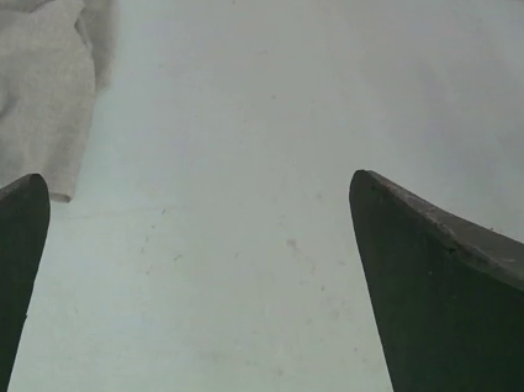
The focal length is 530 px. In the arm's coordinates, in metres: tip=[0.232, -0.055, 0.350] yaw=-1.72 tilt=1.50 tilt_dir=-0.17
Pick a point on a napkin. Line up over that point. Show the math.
Napkin: at (25, 88)
Where the gripper would land: (84, 385)
Gap right in the picture ≈ -0.091 m
Gap up in the picture ≈ 0.247 m
Picture right, in the arm's axes = (cos(yaw), sin(yaw)) = (cos(-1.72), sin(-1.72)) = (-0.149, -0.989)
Picture up, in the arm's axes = (-sin(yaw), cos(yaw)) = (0.989, -0.149)
Move = gap right × picture right + gap up × picture up = -0.091 × (-0.149, -0.989) + 0.247 × (0.989, -0.149) = (0.258, 0.053) m
Target = tip + move = (0.232, -0.055) + (0.258, 0.053) = (0.490, -0.002) m
Distance to move = √(0.258² + 0.053²) = 0.263 m
Lined up to begin with (within 0.02 m)? 0.263 ≥ 0.02, so no
